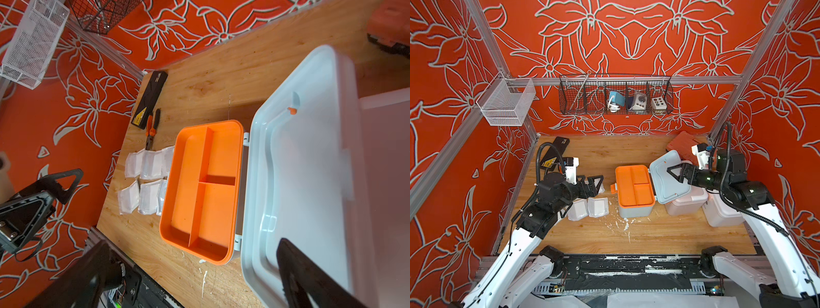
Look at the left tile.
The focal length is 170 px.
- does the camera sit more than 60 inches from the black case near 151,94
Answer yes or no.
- No
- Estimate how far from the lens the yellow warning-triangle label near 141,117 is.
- 28.4 inches
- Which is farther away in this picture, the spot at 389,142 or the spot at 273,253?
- The spot at 273,253
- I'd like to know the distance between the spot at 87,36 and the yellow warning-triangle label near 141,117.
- 15.2 inches
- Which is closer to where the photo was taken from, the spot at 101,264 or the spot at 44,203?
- The spot at 101,264
